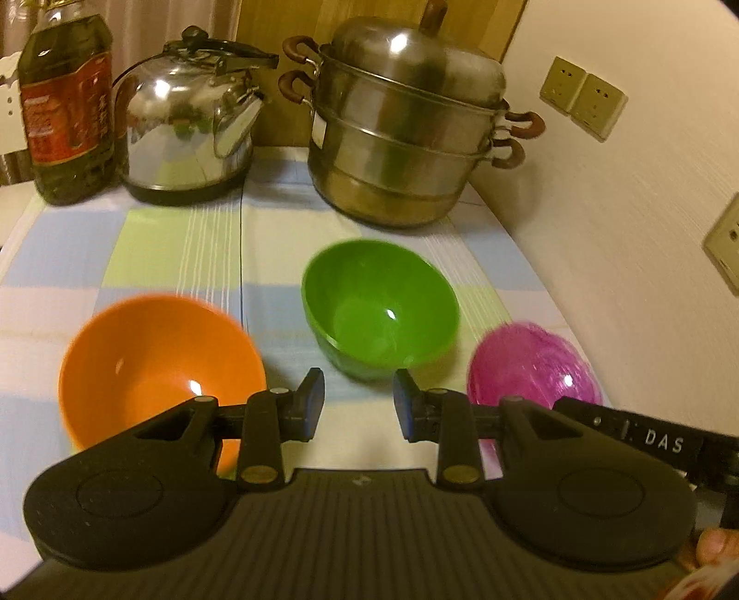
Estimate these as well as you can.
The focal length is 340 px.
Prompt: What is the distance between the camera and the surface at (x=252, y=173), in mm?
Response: Depth: 531 millimetres.

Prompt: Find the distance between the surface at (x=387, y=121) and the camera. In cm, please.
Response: The camera is 38.6 centimetres from the surface at (x=387, y=121).

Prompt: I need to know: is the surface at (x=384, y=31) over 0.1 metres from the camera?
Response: yes

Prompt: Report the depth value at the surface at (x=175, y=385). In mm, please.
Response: 261 millimetres from the camera.

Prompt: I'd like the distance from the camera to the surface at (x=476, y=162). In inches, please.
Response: That's 17.9 inches.

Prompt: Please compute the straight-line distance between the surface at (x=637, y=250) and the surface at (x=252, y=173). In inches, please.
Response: That's roughly 23.7 inches.

